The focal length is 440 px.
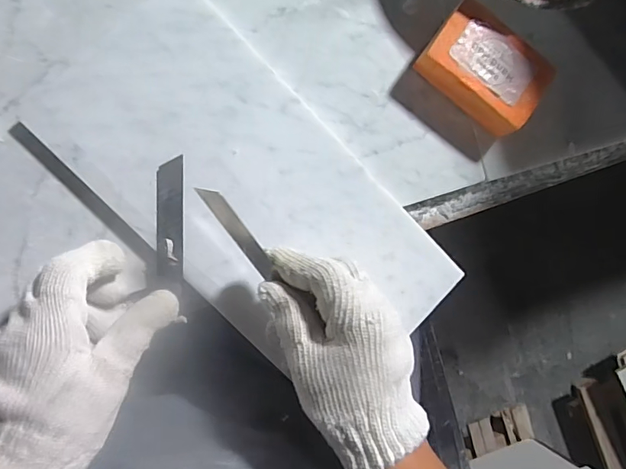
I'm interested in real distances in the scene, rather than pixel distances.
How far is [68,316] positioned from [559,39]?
424 millimetres

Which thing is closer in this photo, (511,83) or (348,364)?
(348,364)

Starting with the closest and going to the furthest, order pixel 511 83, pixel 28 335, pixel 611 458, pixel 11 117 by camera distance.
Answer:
pixel 28 335 < pixel 11 117 < pixel 511 83 < pixel 611 458

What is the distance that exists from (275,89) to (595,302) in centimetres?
135.0

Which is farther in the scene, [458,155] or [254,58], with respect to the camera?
[458,155]

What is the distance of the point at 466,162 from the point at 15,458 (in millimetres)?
362

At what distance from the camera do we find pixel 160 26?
12.49 inches

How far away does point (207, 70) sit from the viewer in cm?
31.8

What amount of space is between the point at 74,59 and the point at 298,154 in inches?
6.71

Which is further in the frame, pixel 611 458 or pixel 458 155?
pixel 611 458

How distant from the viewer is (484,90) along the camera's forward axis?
34.1 centimetres

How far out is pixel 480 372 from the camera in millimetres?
1250

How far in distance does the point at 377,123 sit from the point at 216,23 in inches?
5.51

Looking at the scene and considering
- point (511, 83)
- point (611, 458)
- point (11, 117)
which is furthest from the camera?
point (611, 458)

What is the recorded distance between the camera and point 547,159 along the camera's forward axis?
0.388 m

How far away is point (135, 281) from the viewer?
30.9 centimetres

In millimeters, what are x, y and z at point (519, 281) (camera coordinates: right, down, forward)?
(573, 133, 1245)

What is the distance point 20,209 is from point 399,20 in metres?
0.318

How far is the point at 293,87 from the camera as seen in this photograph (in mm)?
338

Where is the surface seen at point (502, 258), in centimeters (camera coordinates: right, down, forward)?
(51.3, 6.7, 121.5)

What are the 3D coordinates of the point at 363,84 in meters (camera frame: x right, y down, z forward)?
(0.039, -0.117, 0.354)

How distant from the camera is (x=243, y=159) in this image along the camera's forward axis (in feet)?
1.046

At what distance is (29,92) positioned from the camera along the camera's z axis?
303 mm
